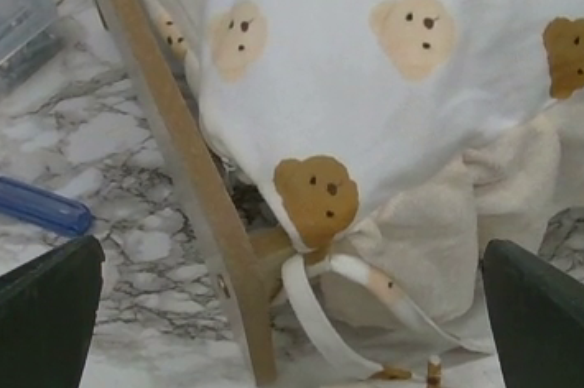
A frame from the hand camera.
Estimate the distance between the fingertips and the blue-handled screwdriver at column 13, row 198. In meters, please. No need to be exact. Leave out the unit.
0.32
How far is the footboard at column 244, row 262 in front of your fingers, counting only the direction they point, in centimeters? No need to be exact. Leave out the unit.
5
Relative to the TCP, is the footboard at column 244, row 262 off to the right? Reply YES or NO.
NO
